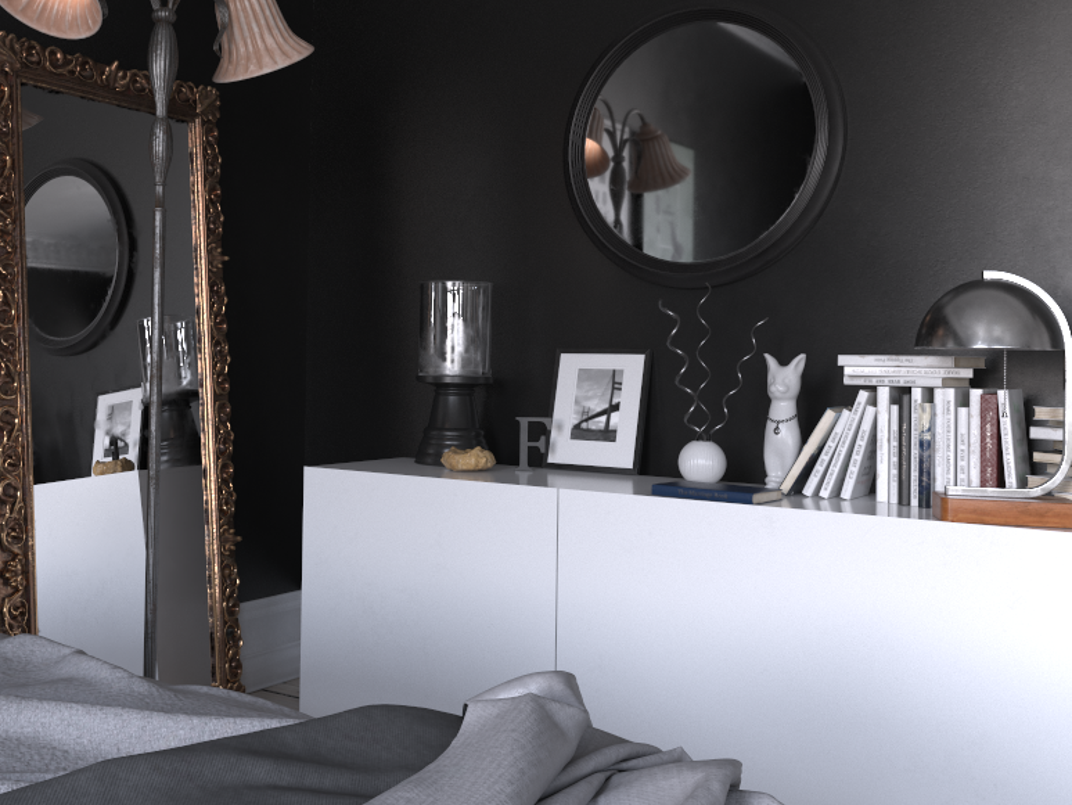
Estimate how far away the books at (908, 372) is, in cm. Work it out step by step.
Edge pixels: (844, 370), (973, 373)
Physical size ~ 34.6 cm
Size in the image = sqrt((973 - 844)**2 + (373 - 370)**2) = 129 px
Focal length ~ 1230 px
Depth = focal length * physical size / size in the image = 1230 * 34.6 / 129 = 329.9 cm
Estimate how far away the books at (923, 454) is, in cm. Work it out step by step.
Edge pixels: (923, 387), (921, 507)
Physical size ~ 32.1 cm
Size in the image = sqrt((923 - 921)**2 + (507 - 387)**2) = 120 px
Depth = focal length * physical size / size in the image = 1230 * 32.1 / 120 = 329.0 cm
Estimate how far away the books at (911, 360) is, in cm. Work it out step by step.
Edge pixels: (837, 360), (985, 360)
Physical size ~ 39.9 cm
Size in the image = 985 - 837 = 148 px
Depth = focal length * physical size / size in the image = 1230 * 39.9 / 148 = 331.6 cm
